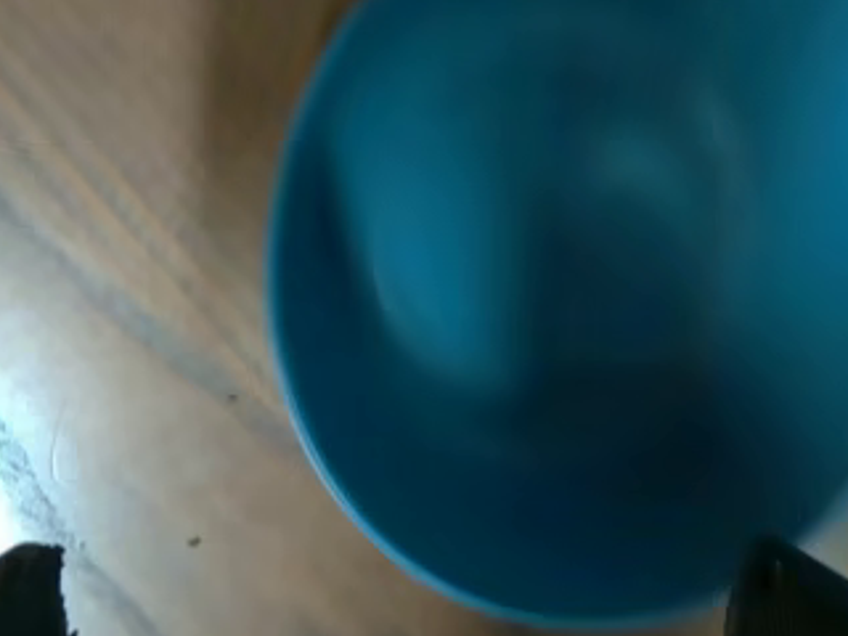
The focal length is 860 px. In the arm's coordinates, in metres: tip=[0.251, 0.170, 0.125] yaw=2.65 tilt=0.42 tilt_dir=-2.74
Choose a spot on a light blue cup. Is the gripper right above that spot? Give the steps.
Light blue cup: at (624, 234)
Where the gripper would land: (234, 338)
Gap right in the image: about 0.112 m
Gap up in the image: about 0.027 m
Image right, in the arm's axes = (cos(yaw), sin(yaw)) = (cos(2.65), sin(2.65)) = (-0.882, 0.472)
Image up, in the arm's axes = (-sin(yaw), cos(yaw)) = (-0.472, -0.882)
Move = gap right * image right + gap up * image up = 0.112 * (-0.882, 0.472) + 0.027 * (-0.472, -0.882) = (-0.112, 0.029) m
New position = tip + move = (0.251, 0.170) + (-0.112, 0.029) = (0.139, 0.199) m
Distance to move = sqrt((-0.112)^2 + 0.029^2) = 0.116 m
Lined up (within 0.02 m)? 0.116 >= 0.02, so no
